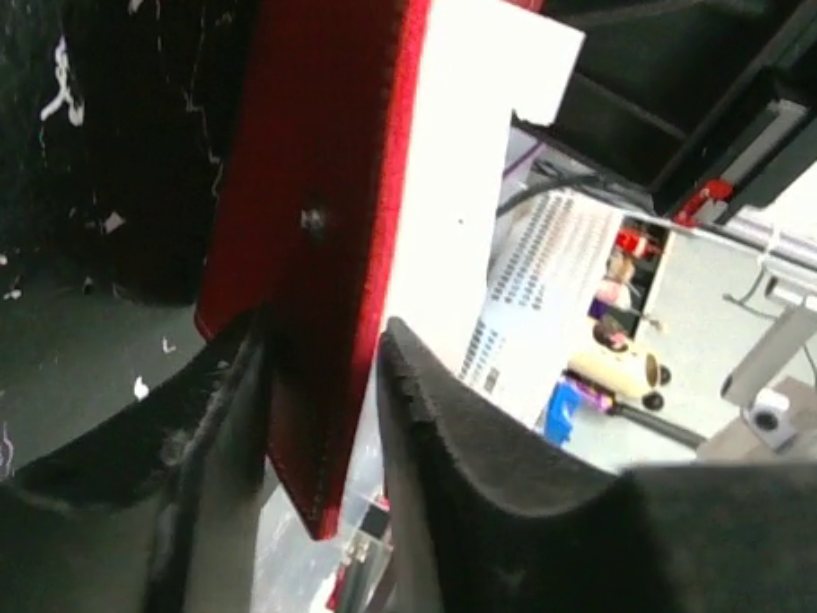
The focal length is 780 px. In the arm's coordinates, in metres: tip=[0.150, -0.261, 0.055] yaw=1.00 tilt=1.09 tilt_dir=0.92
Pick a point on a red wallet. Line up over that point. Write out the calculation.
Red wallet: pixel (304, 230)
Spot straight below the gripper: (139, 238)
Error right in the picture ≈ 0.007 m
Error up in the picture ≈ 0.017 m
Picture right, in the arm's axes = (cos(yaw), sin(yaw)) = (cos(1.00), sin(1.00)) = (0.540, 0.841)
Picture up, in the arm's axes = (-sin(yaw), cos(yaw)) = (-0.841, 0.540)
Move = error right × picture right + error up × picture up = 0.007 × (0.540, 0.841) + 0.017 × (-0.841, 0.540) = (-0.011, 0.015) m
New position = tip + move = (0.150, -0.261) + (-0.011, 0.015) = (0.139, -0.246) m
Distance to move = √((-0.011)² + 0.015²) = 0.019 m
Lined up already (within 0.02 m)? 0.019 < 0.02, so yes
